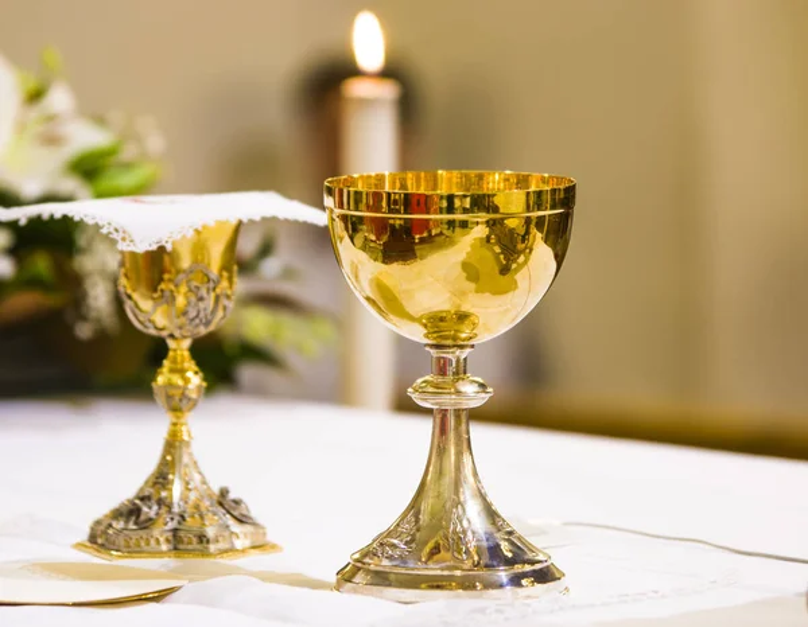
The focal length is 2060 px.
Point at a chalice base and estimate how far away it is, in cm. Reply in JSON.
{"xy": [451, 514], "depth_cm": 101.5}
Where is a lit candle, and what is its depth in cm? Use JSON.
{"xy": [356, 159], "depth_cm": 150.8}
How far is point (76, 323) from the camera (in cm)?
175.1
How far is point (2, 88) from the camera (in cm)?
165.5
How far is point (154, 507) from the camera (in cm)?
113.5
